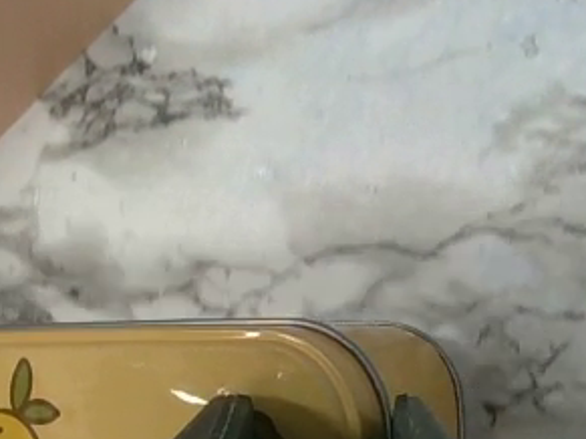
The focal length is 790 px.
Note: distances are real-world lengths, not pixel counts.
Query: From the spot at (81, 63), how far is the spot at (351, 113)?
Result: about 0.094 metres
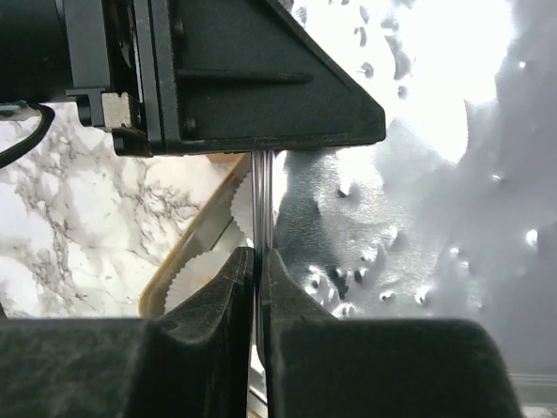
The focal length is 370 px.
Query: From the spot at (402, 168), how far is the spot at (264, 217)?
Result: about 0.077 metres
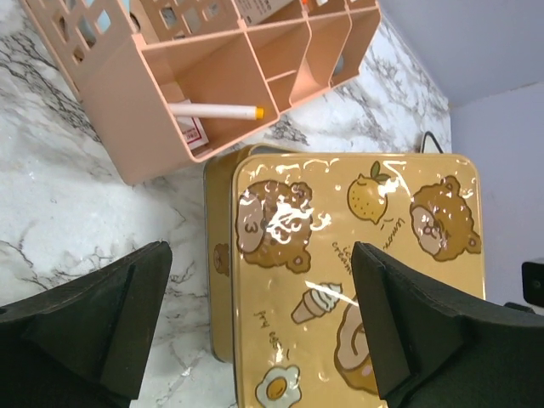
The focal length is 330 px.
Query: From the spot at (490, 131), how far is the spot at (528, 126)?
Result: about 0.074 metres
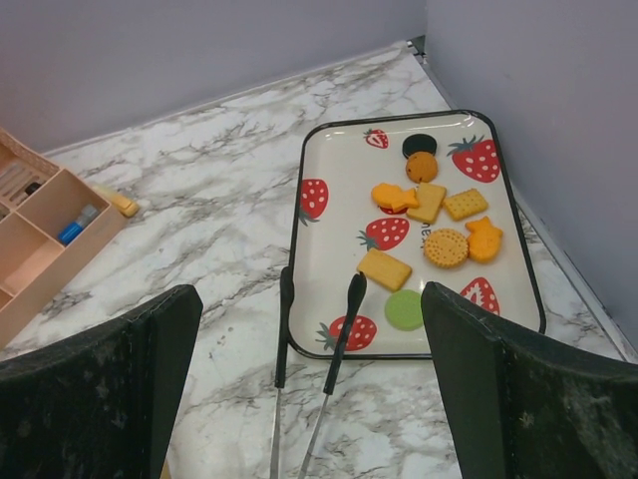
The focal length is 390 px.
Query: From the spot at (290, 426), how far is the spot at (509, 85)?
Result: about 0.470 metres
